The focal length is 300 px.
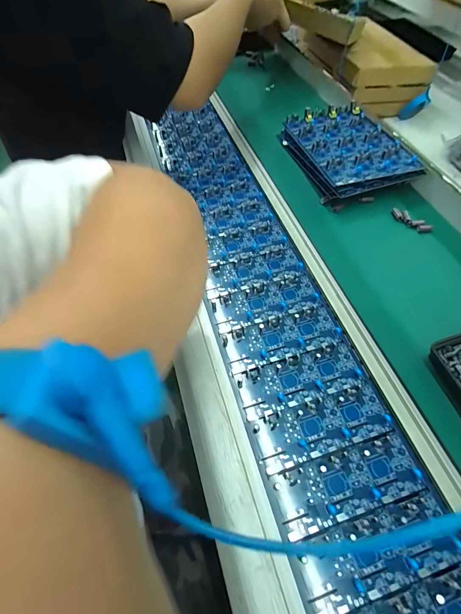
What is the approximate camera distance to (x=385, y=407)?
303 mm

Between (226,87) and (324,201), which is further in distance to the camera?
(226,87)

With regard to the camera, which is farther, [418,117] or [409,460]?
[418,117]

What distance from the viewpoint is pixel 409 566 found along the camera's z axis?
23.5 centimetres

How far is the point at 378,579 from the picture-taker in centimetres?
23.3

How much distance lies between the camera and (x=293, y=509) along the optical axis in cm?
25.8

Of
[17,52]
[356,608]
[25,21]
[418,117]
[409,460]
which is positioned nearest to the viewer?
[356,608]

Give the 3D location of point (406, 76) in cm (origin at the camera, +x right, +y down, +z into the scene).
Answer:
(39.8, -52.2, 68.9)

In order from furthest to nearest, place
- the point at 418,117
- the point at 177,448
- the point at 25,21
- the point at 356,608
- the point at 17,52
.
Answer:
1. the point at 418,117
2. the point at 17,52
3. the point at 25,21
4. the point at 177,448
5. the point at 356,608

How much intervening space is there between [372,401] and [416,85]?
786 millimetres

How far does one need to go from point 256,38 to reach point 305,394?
2.619 feet

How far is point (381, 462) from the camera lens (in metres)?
0.275

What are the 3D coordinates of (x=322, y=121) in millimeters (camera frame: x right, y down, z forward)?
(150, -304, 499)

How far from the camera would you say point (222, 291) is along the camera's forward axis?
0.379 m

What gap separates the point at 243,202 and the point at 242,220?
0.038 m

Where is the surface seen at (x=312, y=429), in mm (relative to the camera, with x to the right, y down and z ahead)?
(78, 117, 291)

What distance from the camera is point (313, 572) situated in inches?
9.28

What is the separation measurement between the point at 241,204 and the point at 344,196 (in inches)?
5.75

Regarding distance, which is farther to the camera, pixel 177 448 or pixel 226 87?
pixel 226 87

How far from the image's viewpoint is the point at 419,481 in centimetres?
26.7

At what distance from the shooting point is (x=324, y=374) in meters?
0.320

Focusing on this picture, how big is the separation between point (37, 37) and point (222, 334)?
62.4 cm

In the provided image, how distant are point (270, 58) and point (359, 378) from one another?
2.479 feet
